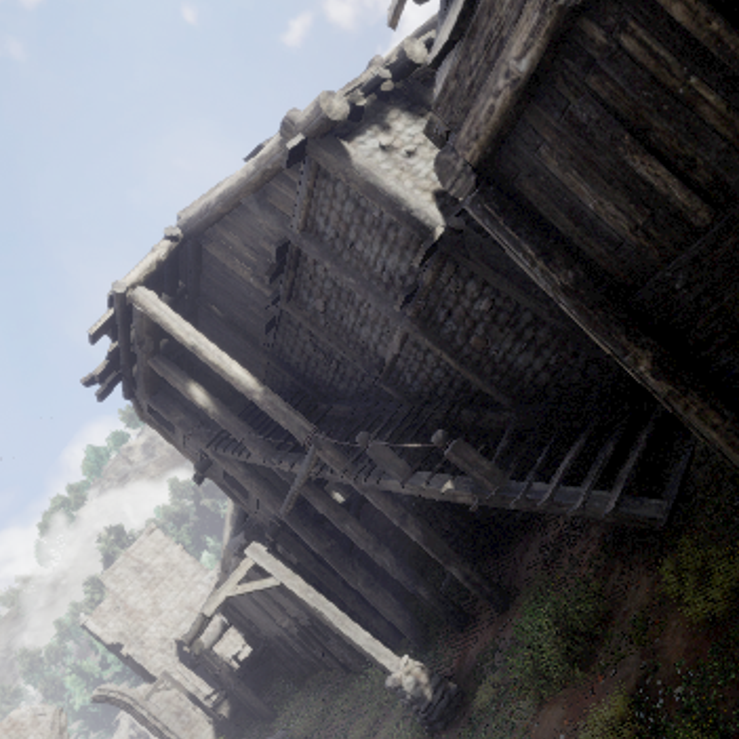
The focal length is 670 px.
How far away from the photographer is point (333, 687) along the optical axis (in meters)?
23.4

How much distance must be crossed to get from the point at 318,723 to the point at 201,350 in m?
13.6

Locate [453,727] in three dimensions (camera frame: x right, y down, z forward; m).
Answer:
(1.51, 6.20, 11.98)

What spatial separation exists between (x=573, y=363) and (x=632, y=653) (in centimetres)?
482

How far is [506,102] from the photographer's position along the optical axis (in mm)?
6146

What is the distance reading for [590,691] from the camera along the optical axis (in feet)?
27.1

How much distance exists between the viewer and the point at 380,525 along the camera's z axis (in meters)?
23.7

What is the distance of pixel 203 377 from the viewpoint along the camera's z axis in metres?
21.9

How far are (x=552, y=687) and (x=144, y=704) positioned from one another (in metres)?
35.4

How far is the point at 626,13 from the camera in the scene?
506cm

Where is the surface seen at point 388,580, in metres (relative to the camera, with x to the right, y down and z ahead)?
(0.72, 6.93, 22.85)

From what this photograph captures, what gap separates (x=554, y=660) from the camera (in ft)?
30.5

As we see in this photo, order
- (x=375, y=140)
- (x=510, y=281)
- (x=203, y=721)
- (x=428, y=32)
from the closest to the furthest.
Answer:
1. (x=510, y=281)
2. (x=375, y=140)
3. (x=428, y=32)
4. (x=203, y=721)

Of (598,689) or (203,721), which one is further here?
(203,721)

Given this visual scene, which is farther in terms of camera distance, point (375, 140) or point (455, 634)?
point (455, 634)

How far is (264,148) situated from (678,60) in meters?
9.00

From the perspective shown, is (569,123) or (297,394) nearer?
(569,123)

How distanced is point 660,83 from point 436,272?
21.5 feet

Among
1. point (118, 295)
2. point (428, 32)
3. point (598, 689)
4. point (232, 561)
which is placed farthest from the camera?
point (232, 561)

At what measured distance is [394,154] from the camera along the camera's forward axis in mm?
11818

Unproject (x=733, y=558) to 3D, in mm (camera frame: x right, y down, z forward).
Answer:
(3861, 1985, 6900)

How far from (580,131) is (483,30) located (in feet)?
4.19

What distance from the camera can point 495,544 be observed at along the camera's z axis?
1665 cm
